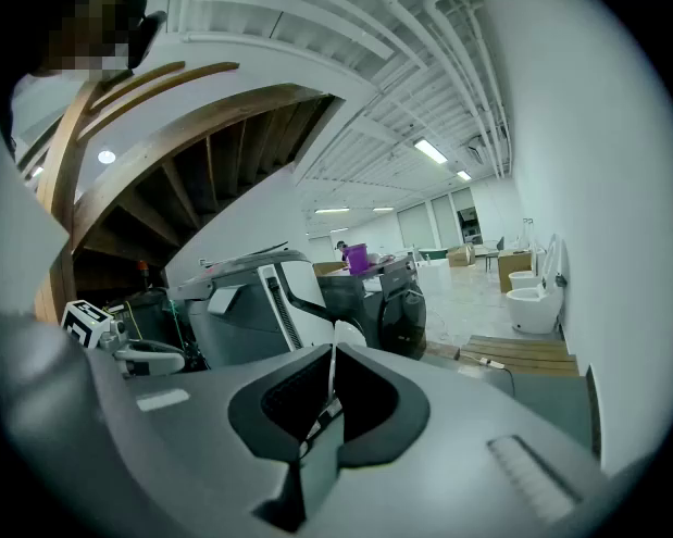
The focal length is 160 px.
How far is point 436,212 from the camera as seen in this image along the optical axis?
4.766 m

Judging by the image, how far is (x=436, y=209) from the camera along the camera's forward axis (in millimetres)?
4734

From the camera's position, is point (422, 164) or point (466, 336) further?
point (422, 164)

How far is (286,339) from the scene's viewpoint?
0.681 m

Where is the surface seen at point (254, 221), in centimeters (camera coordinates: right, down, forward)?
(-101.5, -59.2, 188.2)

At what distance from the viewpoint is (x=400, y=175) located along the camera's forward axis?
143.72 inches

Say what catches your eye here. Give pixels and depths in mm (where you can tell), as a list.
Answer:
- wooden platform (521, 353)
- purple tub (357, 257): 1021 mm
- dark front-loading washing machine (400, 305): 1003 mm

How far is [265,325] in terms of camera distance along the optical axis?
2.069 feet

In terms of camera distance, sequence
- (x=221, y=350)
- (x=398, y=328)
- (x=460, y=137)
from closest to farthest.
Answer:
1. (x=221, y=350)
2. (x=398, y=328)
3. (x=460, y=137)

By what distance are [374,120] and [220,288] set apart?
8.264 ft

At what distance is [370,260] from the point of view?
1.186 m

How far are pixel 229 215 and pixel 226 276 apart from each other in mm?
1538

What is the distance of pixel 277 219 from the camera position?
6.864 feet

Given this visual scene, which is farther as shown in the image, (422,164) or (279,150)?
(422,164)

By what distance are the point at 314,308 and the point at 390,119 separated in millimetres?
2528

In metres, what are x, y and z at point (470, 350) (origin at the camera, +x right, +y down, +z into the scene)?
(1.209, 0.748, 1.163)

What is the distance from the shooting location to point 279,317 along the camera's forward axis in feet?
2.230

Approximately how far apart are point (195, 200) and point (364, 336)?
5.919ft
